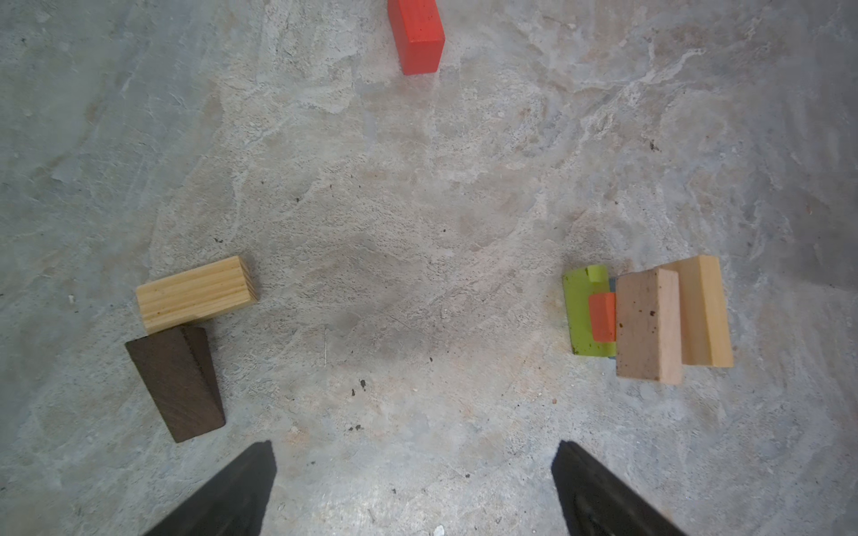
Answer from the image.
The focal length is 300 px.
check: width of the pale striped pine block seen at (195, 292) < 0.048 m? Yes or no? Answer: yes
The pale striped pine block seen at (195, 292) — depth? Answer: approximately 0.185 m
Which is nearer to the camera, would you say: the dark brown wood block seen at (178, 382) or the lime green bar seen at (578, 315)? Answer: the dark brown wood block
